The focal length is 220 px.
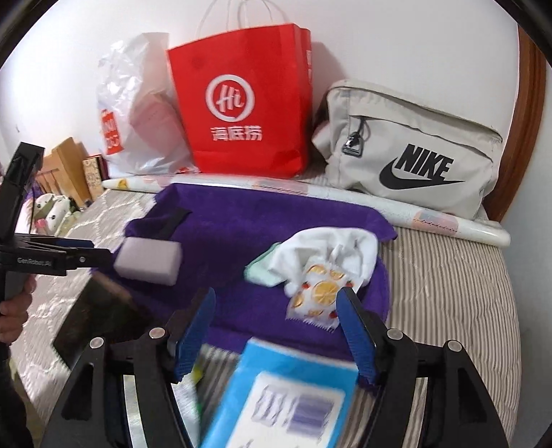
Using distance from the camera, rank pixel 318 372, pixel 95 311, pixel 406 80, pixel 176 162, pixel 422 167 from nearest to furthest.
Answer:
pixel 318 372, pixel 95 311, pixel 422 167, pixel 406 80, pixel 176 162

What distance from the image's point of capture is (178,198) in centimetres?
34.9

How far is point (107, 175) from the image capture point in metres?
0.685

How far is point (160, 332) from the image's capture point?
0.227 feet

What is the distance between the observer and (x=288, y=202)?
0.308 meters

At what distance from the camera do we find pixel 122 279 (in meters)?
0.227

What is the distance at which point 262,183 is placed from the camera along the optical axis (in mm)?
335

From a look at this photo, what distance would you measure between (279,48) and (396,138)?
210 millimetres

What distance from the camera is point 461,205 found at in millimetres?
258

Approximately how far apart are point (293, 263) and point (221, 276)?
0.109 metres

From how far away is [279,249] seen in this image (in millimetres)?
197

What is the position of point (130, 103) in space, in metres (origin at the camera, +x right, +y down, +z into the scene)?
(-0.269, -0.228, 0.300)

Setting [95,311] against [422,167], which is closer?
[95,311]

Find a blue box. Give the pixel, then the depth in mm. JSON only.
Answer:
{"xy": [290, 394], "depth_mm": 117}

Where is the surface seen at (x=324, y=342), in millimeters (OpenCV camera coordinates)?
(47, 114, 189)

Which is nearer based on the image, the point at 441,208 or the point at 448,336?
the point at 448,336

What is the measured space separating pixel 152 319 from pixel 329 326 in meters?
0.196

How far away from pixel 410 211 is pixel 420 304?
0.135 m
